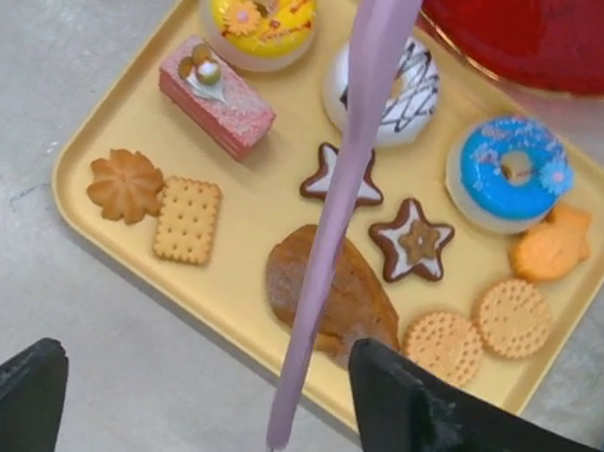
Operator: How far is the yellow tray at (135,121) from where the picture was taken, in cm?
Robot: In camera coordinates, the yellow tray at (135,121) has a depth of 35.5 centimeters.
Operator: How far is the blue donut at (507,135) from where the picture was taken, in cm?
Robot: In camera coordinates, the blue donut at (507,135) has a depth of 34.3 centimeters.
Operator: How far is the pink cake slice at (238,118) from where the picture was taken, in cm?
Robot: In camera coordinates, the pink cake slice at (238,118) has a depth of 32.6 centimeters.
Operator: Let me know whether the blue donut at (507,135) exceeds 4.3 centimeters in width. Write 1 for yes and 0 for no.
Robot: 1
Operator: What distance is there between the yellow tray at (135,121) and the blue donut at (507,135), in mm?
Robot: The distance of the yellow tray at (135,121) from the blue donut at (507,135) is about 215 millimeters.
